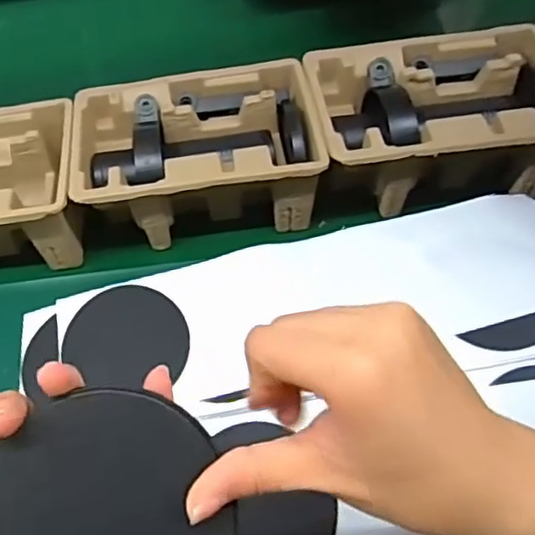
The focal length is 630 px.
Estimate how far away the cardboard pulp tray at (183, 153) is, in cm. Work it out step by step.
Edges: (69, 176), (324, 140)
Physical size ~ 25.1 cm
Size in the image = sqrt((324 - 69)**2 + (176 - 140)**2) = 258 px
Distance from the camera = focal length * physical size / size in the image = 630 * 25.1 / 258 = 61.3 cm
